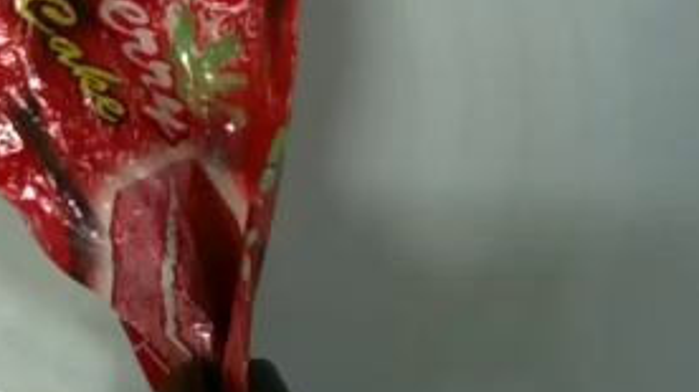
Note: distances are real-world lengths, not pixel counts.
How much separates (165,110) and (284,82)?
1.3cm

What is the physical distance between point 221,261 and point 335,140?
0.090 feet

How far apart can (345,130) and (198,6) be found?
31mm

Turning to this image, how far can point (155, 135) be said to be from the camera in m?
0.083

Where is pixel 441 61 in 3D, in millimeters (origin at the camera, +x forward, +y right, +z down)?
(107, 11, -17)

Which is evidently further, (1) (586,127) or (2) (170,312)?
(1) (586,127)

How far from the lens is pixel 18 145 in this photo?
8.3 cm

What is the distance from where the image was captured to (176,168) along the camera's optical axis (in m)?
0.084

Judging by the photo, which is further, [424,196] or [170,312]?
[424,196]

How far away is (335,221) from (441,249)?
0.045ft

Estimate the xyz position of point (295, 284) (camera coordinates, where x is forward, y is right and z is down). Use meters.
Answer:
(0.106, -0.007, 0.011)

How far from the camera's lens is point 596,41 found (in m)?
0.108

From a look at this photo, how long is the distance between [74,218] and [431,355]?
0.157 feet

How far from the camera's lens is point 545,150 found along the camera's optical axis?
10.8 centimetres

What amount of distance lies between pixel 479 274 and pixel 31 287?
0.057m

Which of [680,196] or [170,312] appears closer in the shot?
[170,312]

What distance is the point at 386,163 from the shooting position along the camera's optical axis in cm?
10.6

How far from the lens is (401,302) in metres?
0.107

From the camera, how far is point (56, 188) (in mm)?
84

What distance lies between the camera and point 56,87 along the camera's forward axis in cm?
8.1

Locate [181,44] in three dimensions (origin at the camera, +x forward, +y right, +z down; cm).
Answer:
(8.1, -1.7, -1.5)
